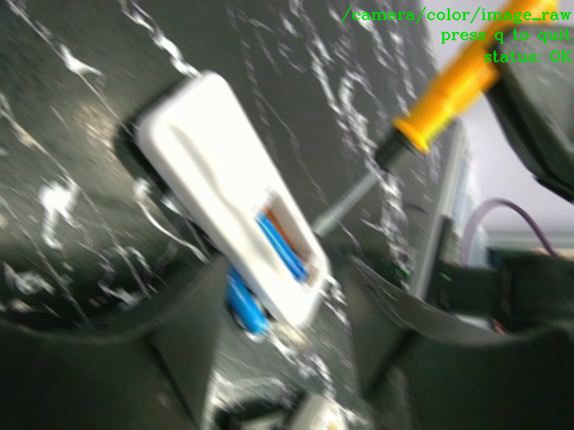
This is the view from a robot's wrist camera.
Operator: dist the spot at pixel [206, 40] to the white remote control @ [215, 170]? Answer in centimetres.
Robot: 6.8
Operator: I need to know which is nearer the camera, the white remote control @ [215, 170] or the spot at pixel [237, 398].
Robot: white remote control @ [215, 170]
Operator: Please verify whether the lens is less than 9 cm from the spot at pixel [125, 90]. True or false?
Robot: False
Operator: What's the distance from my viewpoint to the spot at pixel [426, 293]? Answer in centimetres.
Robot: 40.9
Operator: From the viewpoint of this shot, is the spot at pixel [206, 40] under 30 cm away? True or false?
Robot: True
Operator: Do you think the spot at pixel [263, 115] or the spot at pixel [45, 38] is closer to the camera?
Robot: spot at pixel [45, 38]
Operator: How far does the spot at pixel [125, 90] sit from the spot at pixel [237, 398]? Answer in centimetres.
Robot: 14.8
